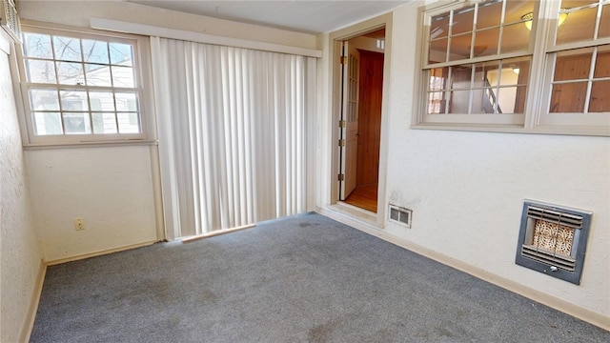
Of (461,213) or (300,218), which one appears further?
(300,218)

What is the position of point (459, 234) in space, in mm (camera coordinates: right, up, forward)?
(1345, -551, 2707)

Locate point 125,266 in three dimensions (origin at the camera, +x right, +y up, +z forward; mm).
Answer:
(-1584, -836, 2748)

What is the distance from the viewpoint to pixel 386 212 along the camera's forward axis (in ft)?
11.0

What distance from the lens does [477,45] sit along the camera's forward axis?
2535mm

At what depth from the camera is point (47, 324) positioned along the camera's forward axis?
1982 millimetres

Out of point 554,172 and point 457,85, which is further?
point 457,85

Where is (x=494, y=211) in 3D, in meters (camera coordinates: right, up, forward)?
(1.49, -0.32, 2.46)

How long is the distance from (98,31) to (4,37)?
73 cm

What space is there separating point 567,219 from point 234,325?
7.55ft

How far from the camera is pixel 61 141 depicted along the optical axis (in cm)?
271

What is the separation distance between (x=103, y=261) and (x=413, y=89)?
3273mm

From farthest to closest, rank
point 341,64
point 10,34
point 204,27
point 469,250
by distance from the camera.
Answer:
1. point 341,64
2. point 204,27
3. point 469,250
4. point 10,34

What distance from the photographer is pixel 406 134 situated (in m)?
3.05

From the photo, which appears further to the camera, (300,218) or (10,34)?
(300,218)

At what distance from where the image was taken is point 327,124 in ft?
13.3

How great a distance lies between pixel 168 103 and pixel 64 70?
0.85 m

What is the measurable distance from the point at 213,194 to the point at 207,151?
48 centimetres

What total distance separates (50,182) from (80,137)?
0.45m

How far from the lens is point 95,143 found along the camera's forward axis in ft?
9.29

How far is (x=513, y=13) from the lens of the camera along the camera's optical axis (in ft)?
7.61

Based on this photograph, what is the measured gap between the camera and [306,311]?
6.99ft

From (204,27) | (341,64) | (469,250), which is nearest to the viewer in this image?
(469,250)
